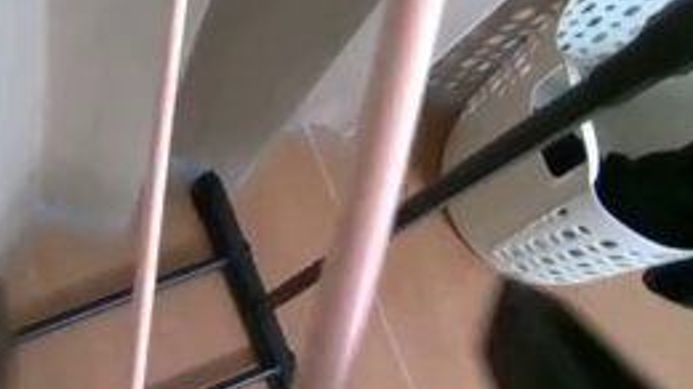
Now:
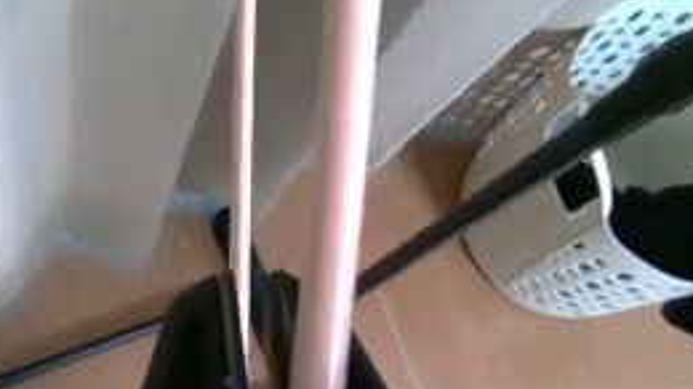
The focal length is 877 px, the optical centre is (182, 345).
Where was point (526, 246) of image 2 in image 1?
[510, 213]
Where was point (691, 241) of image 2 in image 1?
[675, 207]
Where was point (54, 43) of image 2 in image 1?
[31, 2]
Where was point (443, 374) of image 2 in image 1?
[425, 343]
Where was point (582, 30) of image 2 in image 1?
out of view
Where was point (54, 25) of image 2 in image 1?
out of view
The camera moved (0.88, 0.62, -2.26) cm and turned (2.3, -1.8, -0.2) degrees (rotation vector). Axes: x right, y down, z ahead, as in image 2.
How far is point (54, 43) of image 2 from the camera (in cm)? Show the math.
In image 1: (31, 2)
Lens distortion: small
With the camera's turn undone = (31, 2) rotated by (-2.3, 1.8, 0.2) degrees = (62, 43)
Disparity in x = 62 - 54 = 8 px, too small to triangulate
Estimated depth ≈ 65.2 cm
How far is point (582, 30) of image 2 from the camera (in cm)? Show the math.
In image 1: out of view, so can't triangulate
Estimated depth ≈ 105.4 cm
